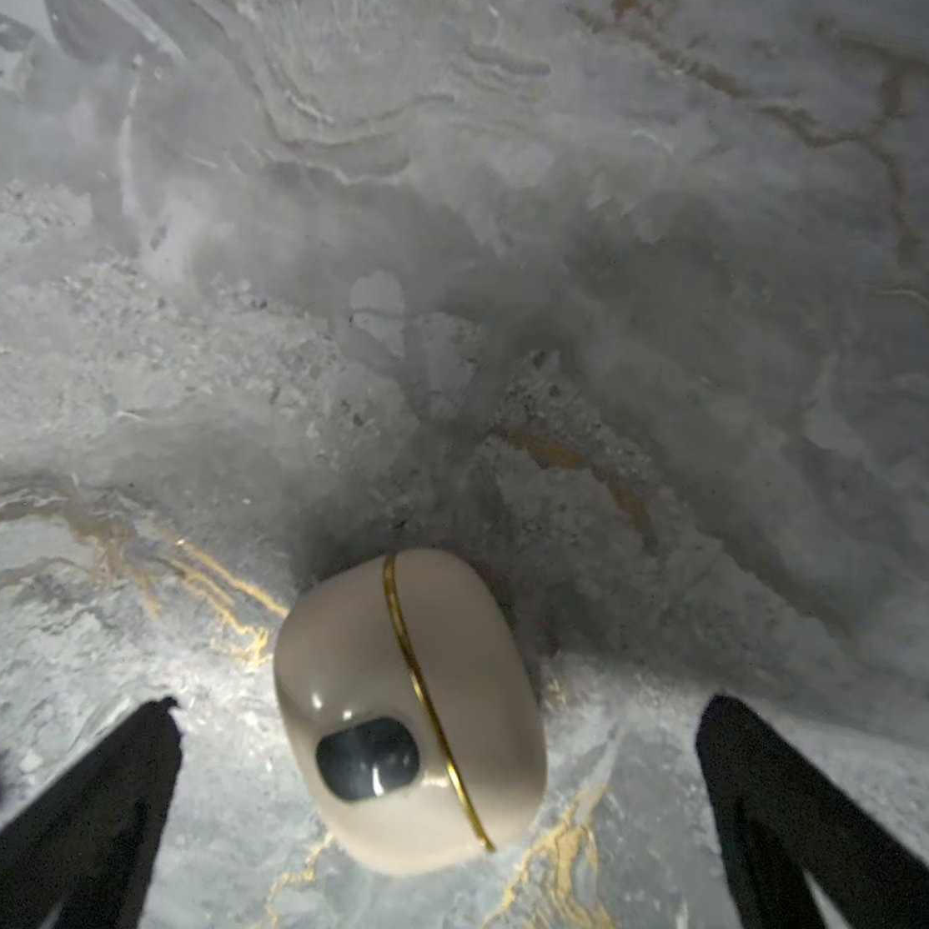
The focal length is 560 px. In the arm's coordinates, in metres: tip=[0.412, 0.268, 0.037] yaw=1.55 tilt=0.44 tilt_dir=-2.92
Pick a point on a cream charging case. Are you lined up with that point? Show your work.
Cream charging case: pixel (404, 651)
Where the gripper would land: (433, 733)
Offset right in the picture ≈ -0.005 m
Offset up in the picture ≈ 0.012 m
Picture right, in the arm's axes = (cos(yaw), sin(yaw)) = (cos(1.55), sin(1.55)) = (0.021, 1.000)
Picture up, in the arm's axes = (-sin(yaw), cos(yaw)) = (-1.000, 0.021)
Move = offset right × picture right + offset up × picture up = -0.005 × (0.021, 1.000) + 0.012 × (-1.000, 0.021) = (-0.012, -0.005) m
Target = tip + move = (0.412, 0.268) + (-0.012, -0.005) = (0.400, 0.263) m
Length of the move = √((-0.012)² + (-0.005)²) = 0.013 m
Lined up (within 0.02 m)? 0.013 < 0.02, so yes
